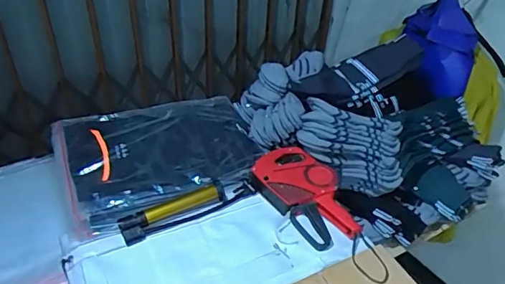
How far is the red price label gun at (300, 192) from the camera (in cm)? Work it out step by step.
Edges: (267, 152), (352, 238)
Physical size ≈ 22.4 cm
Apparent size = √((352 − 267)² + (238 − 152)²) = 121 px
Focal length ≈ 470 px
Depth = focal length × physical size ÷ apparent size = 470 × 22.4 ÷ 121 = 87.0 cm
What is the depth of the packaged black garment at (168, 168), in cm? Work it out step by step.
Edges: (67, 199), (261, 149)
Physical size ≈ 40.4 cm
Apparent size = √((261 − 67)² + (199 − 149)²) = 200 px
Depth = focal length × physical size ÷ apparent size = 470 × 40.4 ÷ 200 = 94.9 cm
